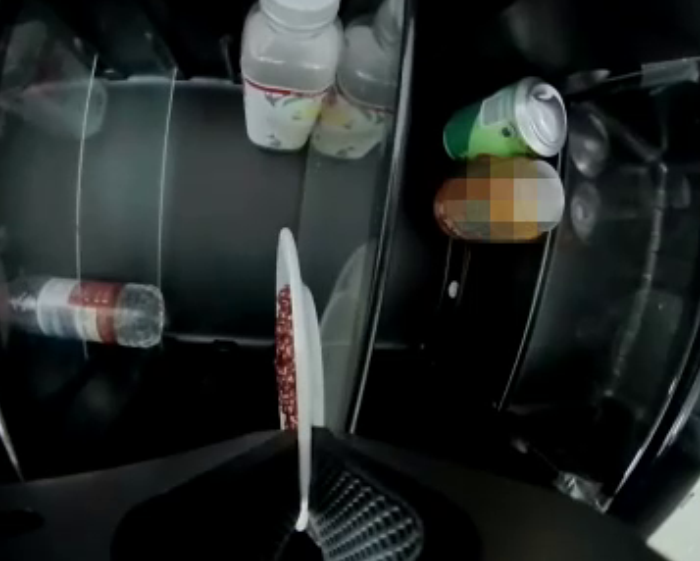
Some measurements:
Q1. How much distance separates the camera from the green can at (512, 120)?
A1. Approximately 19.9 cm

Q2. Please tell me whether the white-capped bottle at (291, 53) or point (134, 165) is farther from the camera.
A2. Point (134, 165)

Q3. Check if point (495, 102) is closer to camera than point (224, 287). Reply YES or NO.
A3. YES

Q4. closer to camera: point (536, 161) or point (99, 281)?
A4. Point (536, 161)

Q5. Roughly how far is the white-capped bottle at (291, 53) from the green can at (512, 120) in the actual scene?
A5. Approximately 16.6 cm

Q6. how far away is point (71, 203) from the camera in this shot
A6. Approximately 22.5 cm

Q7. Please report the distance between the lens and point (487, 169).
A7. Approximately 23.3 cm

